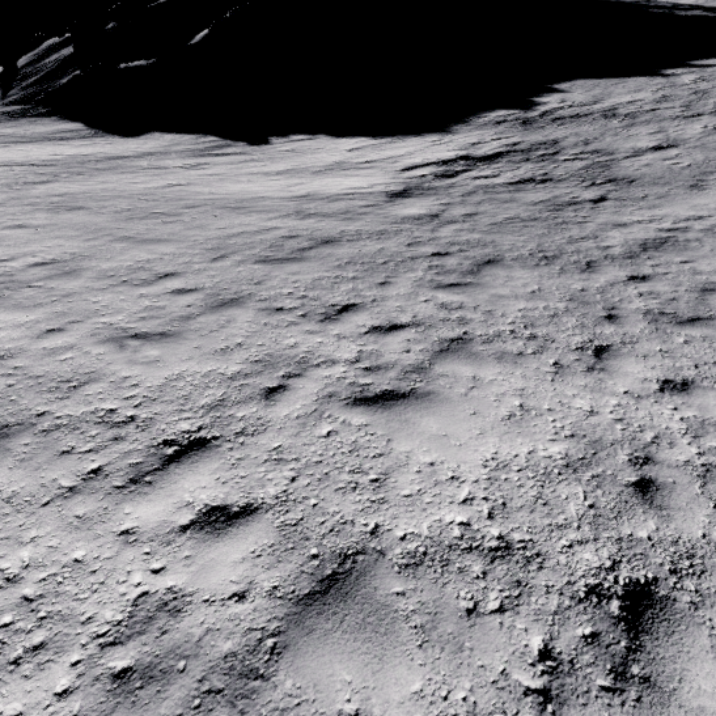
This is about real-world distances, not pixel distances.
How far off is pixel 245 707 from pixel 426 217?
42.2ft

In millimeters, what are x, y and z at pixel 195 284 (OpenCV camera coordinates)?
(-3291, -1464, 8506)

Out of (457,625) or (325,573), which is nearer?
(457,625)

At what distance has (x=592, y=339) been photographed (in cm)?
671

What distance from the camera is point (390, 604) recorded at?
295 cm

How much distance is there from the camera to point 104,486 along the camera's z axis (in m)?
3.82

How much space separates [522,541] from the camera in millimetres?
3469

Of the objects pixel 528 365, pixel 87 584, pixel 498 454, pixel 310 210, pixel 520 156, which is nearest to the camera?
pixel 87 584

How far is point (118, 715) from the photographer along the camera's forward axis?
2306 millimetres

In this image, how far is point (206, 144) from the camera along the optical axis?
3015 cm

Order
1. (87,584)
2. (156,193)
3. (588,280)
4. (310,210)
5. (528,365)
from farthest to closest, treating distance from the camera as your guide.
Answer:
(156,193)
(310,210)
(588,280)
(528,365)
(87,584)

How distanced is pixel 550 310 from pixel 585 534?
4.90m

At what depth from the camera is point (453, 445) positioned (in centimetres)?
449

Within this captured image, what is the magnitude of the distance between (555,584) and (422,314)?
16.3ft

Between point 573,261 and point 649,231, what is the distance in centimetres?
370

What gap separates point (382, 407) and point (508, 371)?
205 cm

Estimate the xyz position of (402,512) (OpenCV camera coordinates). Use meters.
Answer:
(0.40, 1.38, 3.67)

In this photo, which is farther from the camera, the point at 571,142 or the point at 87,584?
the point at 571,142

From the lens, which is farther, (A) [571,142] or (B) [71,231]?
(A) [571,142]

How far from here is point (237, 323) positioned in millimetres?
7059

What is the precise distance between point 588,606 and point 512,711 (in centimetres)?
100

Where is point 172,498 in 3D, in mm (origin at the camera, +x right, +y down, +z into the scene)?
(-1699, 1286, 3721)

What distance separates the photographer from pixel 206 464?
4.12 m
